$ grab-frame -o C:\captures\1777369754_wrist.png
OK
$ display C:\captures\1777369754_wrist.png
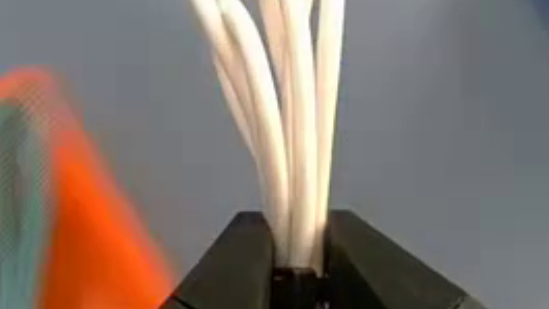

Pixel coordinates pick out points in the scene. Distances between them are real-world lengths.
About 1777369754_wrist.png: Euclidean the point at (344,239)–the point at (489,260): 19.9 cm.
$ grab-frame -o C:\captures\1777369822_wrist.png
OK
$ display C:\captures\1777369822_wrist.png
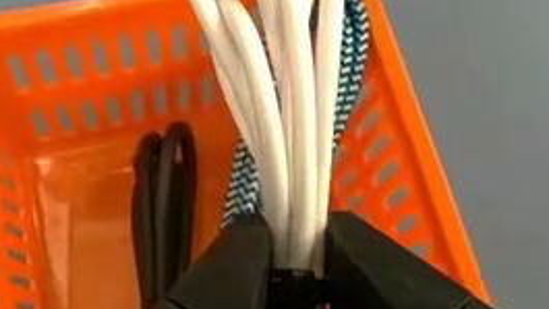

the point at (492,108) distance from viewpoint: 21.6 cm.
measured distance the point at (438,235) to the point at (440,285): 6.0 cm.
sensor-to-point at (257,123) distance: 10.7 cm.
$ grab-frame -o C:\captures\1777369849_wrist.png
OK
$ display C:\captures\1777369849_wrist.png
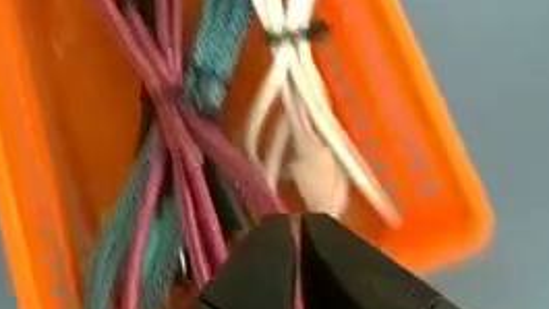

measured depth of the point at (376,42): 17.8 cm.
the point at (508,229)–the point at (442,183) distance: 5.8 cm.
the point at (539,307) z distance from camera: 20.6 cm.
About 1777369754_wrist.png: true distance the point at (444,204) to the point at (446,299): 21.6 cm.
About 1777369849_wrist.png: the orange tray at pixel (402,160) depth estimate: 18.2 cm.
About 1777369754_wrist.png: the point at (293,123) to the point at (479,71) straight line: 22.9 cm.
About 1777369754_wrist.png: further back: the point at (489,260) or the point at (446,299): The point at (489,260).
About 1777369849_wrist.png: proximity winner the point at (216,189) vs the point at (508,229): The point at (216,189).
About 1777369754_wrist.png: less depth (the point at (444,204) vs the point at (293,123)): The point at (293,123).
